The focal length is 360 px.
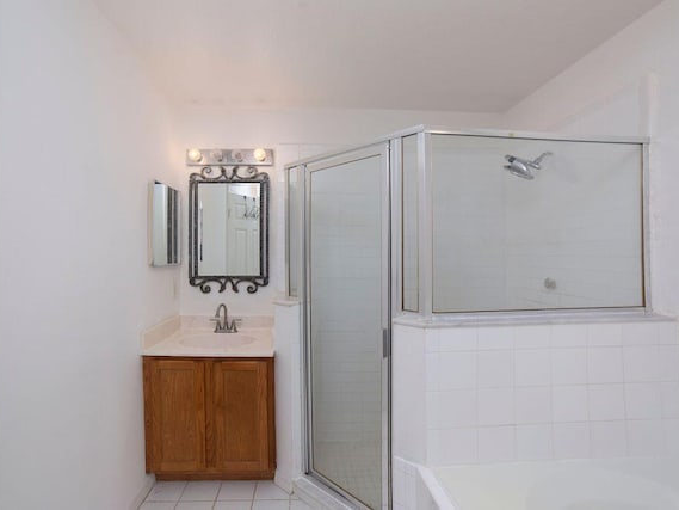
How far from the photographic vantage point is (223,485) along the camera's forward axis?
2145 mm

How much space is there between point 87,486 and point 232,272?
1447mm

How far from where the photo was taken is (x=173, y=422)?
208cm

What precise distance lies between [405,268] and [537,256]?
25.4 inches

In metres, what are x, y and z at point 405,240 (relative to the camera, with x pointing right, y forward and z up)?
(0.29, 1.61, 0.06)

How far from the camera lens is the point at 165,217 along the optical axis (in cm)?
228

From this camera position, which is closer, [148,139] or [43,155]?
[43,155]

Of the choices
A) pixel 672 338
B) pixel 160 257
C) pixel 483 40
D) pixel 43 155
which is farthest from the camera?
pixel 160 257

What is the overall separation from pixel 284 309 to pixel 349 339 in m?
0.44

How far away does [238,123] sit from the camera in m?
2.65

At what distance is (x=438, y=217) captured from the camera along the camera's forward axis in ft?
5.08

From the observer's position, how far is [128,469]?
1854 mm

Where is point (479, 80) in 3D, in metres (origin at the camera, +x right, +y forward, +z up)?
(0.89, 2.34, 1.11)

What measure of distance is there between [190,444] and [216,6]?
7.48ft

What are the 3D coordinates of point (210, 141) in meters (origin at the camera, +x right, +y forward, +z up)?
(-0.96, 2.65, 0.84)

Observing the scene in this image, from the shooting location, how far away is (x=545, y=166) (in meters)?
1.73

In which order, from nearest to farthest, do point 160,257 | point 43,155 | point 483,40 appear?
point 43,155 < point 483,40 < point 160,257

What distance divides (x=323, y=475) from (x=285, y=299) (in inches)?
39.3

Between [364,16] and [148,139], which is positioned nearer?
[364,16]

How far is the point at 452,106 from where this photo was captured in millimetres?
2747

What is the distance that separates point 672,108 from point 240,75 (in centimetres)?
215

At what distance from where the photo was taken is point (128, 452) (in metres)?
1.87

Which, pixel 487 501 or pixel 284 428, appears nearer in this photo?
pixel 487 501
